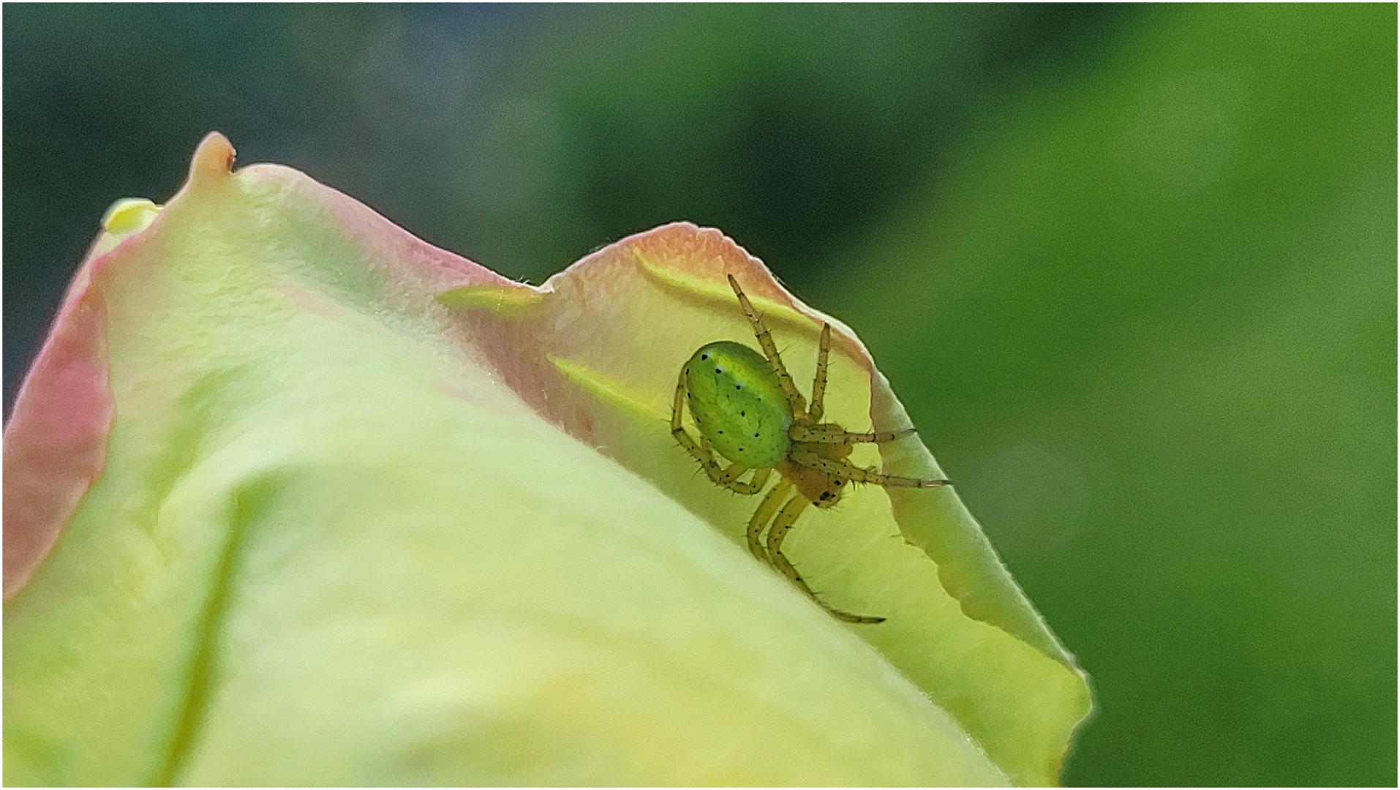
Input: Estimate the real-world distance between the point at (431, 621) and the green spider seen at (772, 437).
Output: 2.2 cm
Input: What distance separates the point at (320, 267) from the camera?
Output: 4.6 cm
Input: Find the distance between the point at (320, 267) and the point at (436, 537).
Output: 0.9 cm
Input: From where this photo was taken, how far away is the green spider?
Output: 6.0 cm
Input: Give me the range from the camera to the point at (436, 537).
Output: 4.1 cm
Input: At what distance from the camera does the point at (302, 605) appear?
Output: 4.0 cm
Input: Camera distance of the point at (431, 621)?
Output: 4.0 cm
